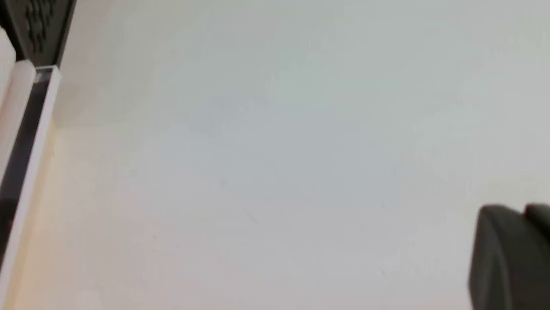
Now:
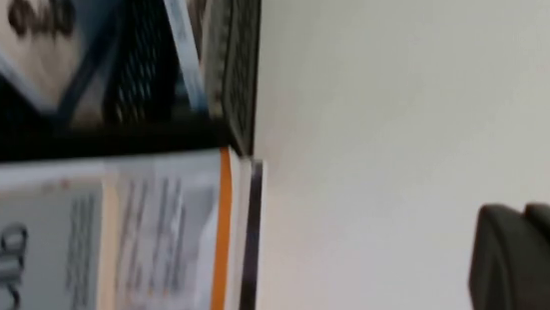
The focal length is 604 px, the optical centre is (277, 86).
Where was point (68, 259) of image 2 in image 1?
out of view
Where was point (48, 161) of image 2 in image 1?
out of view
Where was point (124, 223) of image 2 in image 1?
out of view
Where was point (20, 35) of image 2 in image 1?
out of view
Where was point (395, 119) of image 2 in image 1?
[236, 59]
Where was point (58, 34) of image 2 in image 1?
out of view
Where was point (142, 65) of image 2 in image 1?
out of view
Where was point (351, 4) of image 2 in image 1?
out of view
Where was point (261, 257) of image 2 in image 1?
[31, 169]
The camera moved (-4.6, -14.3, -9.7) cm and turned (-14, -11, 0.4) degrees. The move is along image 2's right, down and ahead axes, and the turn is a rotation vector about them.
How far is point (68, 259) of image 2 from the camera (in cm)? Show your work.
Same point in image 1: out of view, so can't triangulate
Depth by eye ≈ 37.2 cm
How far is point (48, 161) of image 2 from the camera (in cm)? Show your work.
Same point in image 1: out of view, so can't triangulate
Depth by eye ≈ 41.4 cm
